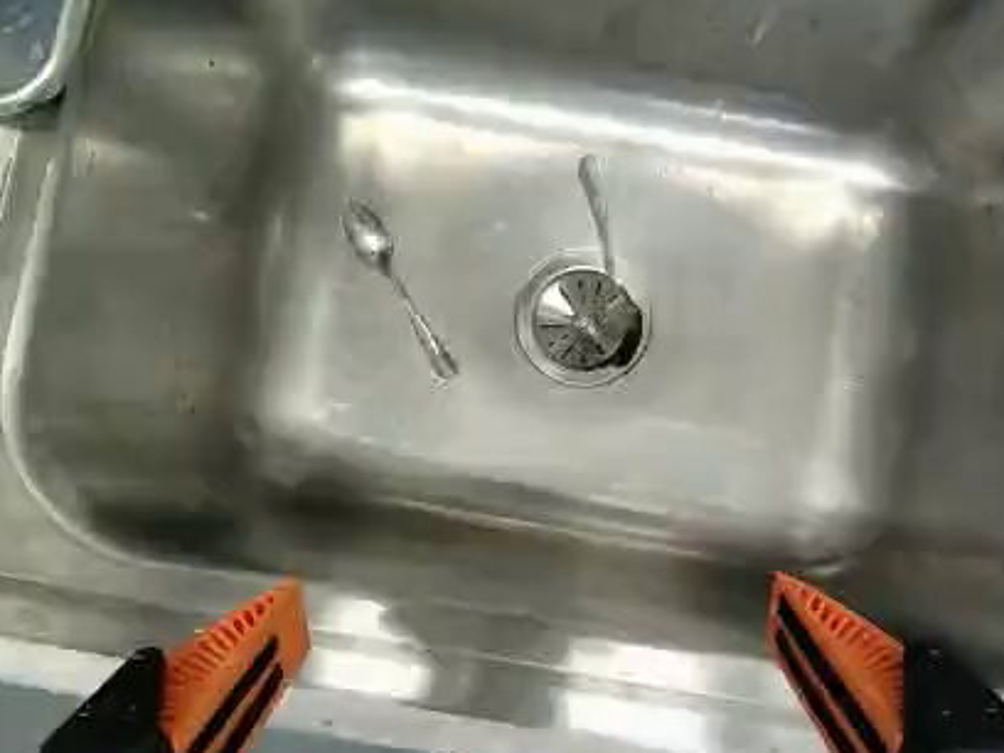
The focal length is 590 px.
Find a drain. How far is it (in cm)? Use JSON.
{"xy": [577, 321], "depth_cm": 48.6}
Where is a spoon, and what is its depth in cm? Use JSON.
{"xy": [370, 237], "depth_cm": 47.4}
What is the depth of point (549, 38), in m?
0.43
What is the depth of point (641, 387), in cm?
48.3
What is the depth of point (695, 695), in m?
0.27
